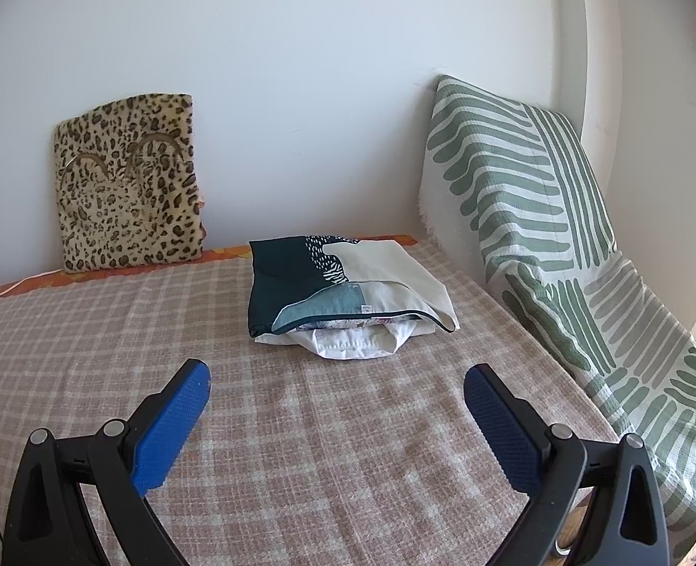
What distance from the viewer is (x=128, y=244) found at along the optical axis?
512mm

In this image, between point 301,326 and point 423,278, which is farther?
point 423,278

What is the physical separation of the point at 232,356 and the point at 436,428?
0.825ft

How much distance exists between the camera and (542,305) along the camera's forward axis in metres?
0.447

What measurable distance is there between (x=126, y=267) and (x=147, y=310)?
0.193m

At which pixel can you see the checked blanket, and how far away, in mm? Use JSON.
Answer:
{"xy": [333, 461], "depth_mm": 254}

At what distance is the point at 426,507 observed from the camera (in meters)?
0.214

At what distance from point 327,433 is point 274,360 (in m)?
0.118

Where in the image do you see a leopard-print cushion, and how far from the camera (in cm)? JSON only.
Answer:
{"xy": [130, 183], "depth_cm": 49.0}

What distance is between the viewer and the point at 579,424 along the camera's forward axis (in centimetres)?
26.9

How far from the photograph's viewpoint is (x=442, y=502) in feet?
0.713

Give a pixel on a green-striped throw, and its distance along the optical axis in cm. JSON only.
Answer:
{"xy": [543, 221], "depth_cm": 59.6}

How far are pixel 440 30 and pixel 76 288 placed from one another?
39.57 inches

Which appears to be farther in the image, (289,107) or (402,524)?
(289,107)

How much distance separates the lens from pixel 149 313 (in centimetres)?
40.8

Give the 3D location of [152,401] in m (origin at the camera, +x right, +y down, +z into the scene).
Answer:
(-0.059, 0.036, 0.075)

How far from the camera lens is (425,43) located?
22.17 inches

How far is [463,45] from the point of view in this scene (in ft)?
1.901

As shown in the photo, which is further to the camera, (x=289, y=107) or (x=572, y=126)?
(x=572, y=126)

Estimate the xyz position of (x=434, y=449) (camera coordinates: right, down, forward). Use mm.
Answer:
(86, 163, 265)
